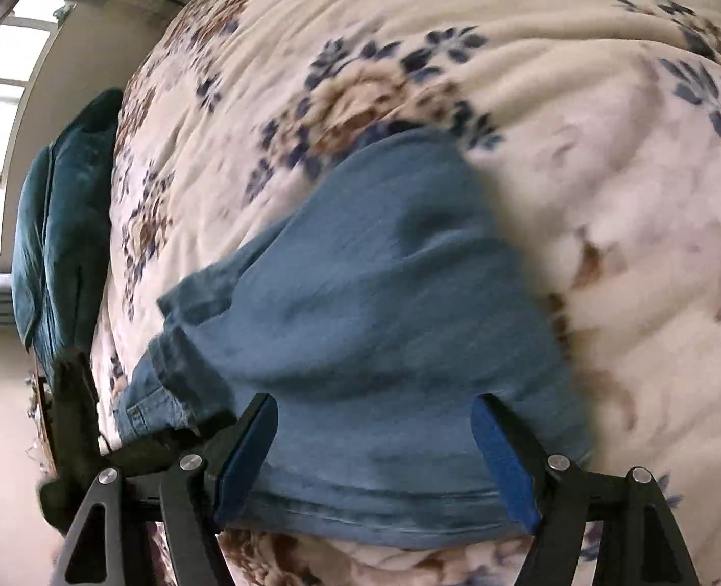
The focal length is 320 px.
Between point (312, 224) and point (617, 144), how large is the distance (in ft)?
0.602

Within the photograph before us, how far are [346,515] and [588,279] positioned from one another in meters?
0.189

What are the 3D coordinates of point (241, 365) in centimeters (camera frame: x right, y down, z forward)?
(-8.2, 4.8, 20.0)

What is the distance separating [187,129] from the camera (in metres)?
0.367

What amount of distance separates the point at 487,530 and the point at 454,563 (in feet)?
0.176

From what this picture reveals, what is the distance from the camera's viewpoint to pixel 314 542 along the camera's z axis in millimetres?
189

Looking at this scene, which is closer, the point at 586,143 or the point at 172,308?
the point at 586,143

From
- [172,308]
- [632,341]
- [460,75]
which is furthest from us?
[172,308]

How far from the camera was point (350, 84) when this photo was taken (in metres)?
0.222

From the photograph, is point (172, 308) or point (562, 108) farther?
point (172, 308)

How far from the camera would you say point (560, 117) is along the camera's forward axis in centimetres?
13.5

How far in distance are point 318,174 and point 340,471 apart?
0.204 m

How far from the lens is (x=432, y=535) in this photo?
0.130 meters

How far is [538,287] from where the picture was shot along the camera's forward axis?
139mm

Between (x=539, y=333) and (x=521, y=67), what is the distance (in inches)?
6.93

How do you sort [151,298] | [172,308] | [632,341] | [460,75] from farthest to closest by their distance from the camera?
[151,298] > [172,308] > [460,75] > [632,341]

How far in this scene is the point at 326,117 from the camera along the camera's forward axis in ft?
0.755

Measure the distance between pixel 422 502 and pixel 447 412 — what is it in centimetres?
5.4

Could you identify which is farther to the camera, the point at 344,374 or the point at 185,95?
the point at 185,95

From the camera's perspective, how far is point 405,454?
0.142 meters

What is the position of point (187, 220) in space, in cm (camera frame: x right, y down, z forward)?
(-20.8, -8.9, 33.0)

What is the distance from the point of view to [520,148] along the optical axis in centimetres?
14.9

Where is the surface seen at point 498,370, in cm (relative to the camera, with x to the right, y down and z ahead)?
(5.9, 3.3, 12.3)
